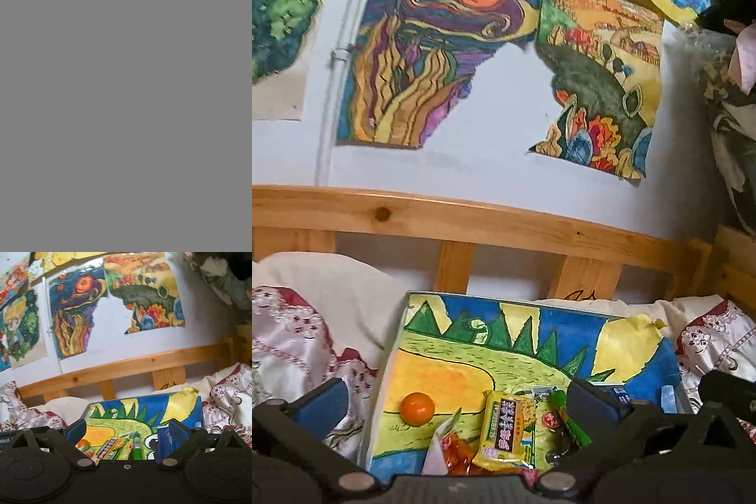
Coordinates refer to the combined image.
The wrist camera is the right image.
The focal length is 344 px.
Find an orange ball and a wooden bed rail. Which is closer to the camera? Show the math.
Orange ball: at (417, 408), depth: about 32.1 cm
Wooden bed rail: at (409, 217), depth: about 43.7 cm
Compare the depths: 32.1 < 43.7
Answer: orange ball
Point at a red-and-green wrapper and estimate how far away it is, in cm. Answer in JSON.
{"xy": [557, 424], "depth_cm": 33.7}
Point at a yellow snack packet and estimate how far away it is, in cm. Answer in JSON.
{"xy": [505, 429], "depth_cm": 30.8}
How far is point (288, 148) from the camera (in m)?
0.420
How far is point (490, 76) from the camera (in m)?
0.434
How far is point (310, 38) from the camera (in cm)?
35.1
